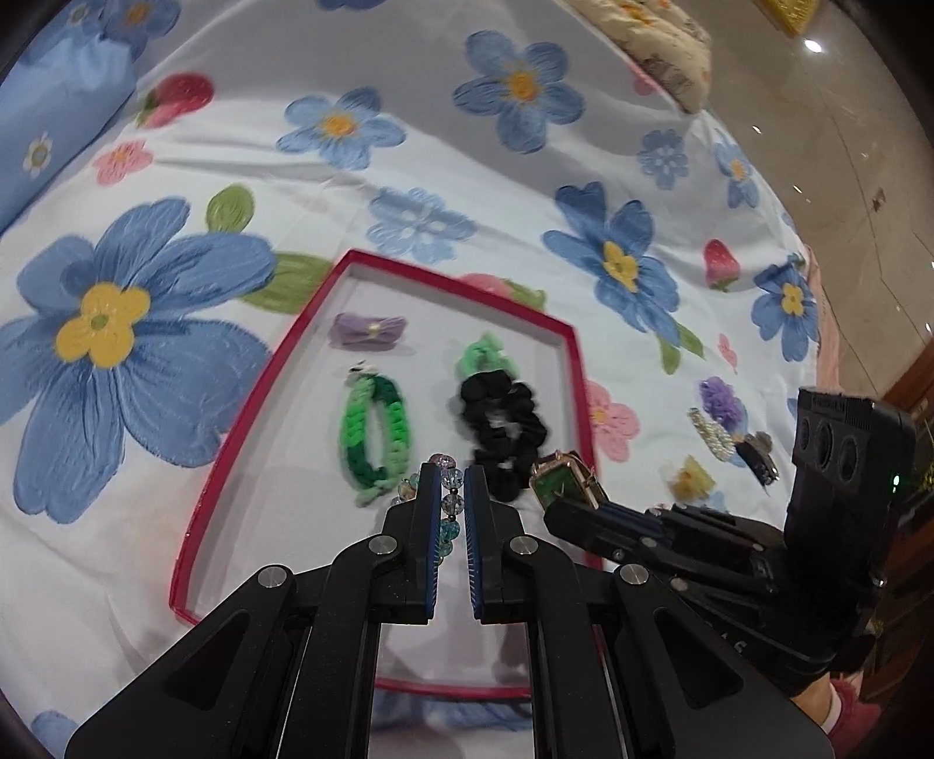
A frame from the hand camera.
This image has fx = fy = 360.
Could you tell me how long the black scrunchie at column 488, row 393 is in the real world (centimeters)? Leave out the unit.
8.3
How far is the black scrunchie at column 488, row 393 from me, looking through this camera (centimeters)? Leave out the unit.
24.4
What's the distance to the small purple bow at column 351, row 327 from the camera position (centimeters)? Leave out the unit.
24.1
